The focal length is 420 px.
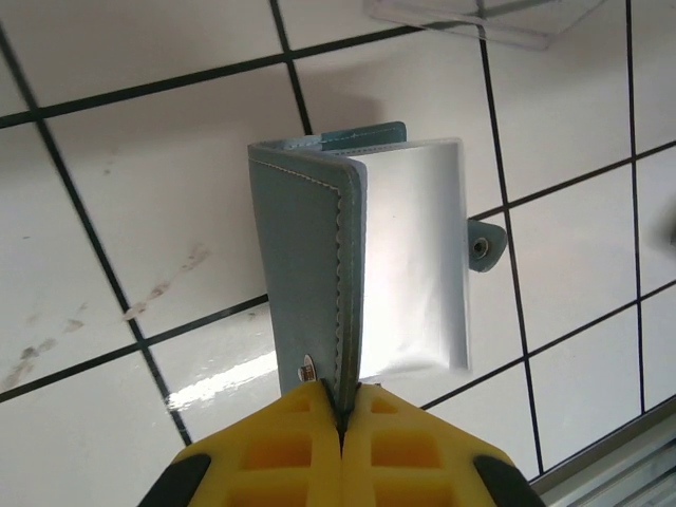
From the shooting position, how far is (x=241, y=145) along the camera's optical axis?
180 mm

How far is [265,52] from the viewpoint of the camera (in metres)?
0.175

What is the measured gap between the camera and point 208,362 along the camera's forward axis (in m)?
0.196

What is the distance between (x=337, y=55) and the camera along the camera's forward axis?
186mm

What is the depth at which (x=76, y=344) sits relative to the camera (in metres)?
0.175

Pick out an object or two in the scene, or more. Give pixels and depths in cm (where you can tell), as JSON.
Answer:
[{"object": "card holder", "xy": [312, 264]}, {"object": "clear plastic tray", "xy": [496, 16]}, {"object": "white tiled tabletop", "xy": [158, 180], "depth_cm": 17.2}]

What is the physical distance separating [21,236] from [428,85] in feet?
0.617

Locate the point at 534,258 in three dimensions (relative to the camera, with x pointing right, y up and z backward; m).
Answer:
(0.119, -0.001, -0.249)

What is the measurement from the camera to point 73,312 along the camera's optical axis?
0.565 ft

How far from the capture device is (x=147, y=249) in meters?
0.177

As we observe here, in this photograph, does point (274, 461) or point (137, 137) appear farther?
point (137, 137)

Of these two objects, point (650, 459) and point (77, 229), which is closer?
point (77, 229)

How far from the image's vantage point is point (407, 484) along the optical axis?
56mm

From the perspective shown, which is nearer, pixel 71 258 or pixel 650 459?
pixel 71 258

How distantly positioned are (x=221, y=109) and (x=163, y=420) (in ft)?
0.472

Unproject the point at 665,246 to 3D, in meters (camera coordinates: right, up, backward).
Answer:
(0.229, 0.006, -0.287)

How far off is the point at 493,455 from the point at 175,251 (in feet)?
0.505

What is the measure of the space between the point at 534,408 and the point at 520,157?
6.54 inches
